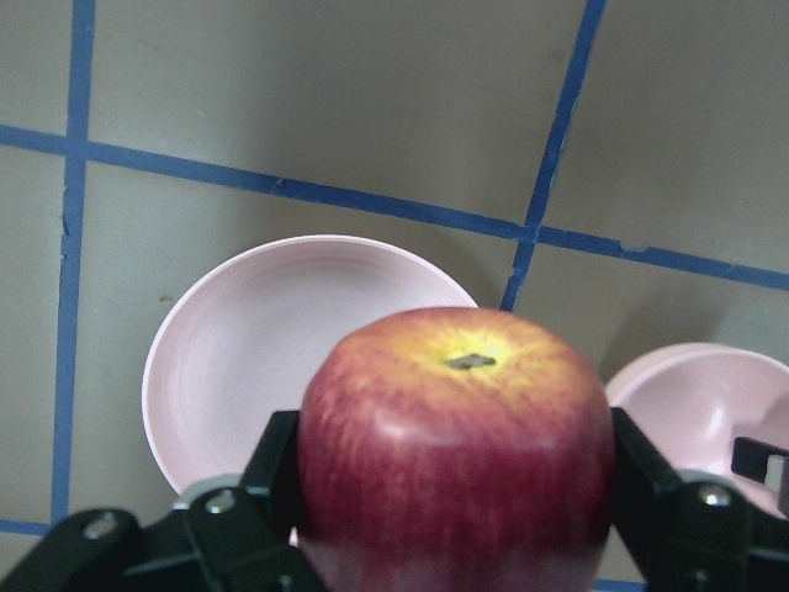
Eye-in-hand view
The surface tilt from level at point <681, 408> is 17 deg.
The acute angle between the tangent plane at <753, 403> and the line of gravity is 54 deg.
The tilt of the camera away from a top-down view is 19 deg.
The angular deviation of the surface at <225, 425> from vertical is 78 deg.
